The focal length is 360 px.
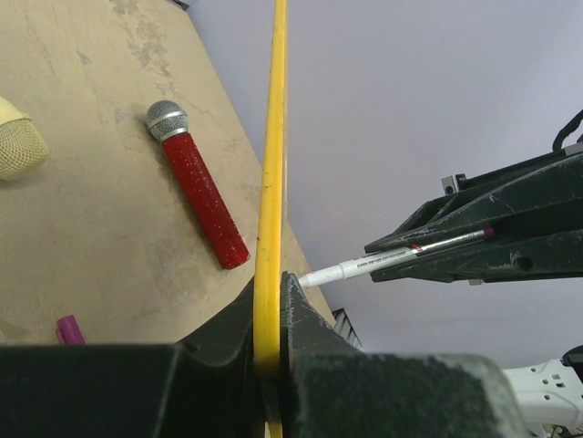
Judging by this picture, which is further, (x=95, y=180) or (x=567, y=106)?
(x=567, y=106)

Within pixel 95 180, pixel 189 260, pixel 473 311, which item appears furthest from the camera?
pixel 473 311

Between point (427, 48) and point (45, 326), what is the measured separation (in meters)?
0.676

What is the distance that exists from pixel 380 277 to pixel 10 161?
0.270m

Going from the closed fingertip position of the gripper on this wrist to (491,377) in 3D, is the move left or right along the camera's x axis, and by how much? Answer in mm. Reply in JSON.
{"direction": "right", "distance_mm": 26}

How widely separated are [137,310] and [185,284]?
0.075 m

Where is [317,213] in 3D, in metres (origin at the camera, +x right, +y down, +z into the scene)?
(0.042, -0.019, 0.751)

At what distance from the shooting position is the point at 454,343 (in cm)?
73.2

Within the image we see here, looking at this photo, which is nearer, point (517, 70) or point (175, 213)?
point (175, 213)

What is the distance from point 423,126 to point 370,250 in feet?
1.694

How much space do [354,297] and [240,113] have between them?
0.462m

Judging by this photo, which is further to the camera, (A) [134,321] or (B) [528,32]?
(B) [528,32]

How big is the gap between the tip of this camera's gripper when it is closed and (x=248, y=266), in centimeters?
39.5

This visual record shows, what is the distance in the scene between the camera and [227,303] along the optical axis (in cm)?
45.7

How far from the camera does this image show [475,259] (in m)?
0.200

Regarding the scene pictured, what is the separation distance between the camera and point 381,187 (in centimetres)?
70.1

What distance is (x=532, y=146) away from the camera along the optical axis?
0.607m

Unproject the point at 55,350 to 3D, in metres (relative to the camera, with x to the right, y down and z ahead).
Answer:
(-0.023, 0.012, 0.034)

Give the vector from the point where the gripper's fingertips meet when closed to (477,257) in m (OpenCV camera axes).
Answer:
(0.110, -0.004, 0.052)

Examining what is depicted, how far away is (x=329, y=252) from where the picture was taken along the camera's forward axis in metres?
0.763

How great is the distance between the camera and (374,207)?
2.340ft

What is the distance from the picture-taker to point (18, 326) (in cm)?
24.6

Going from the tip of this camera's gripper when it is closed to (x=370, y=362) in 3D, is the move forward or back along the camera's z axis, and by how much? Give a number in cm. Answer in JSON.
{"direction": "back", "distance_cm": 11.5}

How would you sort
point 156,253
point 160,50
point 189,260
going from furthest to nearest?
point 160,50 > point 189,260 > point 156,253

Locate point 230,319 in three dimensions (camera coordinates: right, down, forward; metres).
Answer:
(-0.017, 0.026, 0.093)

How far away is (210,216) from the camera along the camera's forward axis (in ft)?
1.489

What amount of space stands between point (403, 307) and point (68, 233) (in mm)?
634
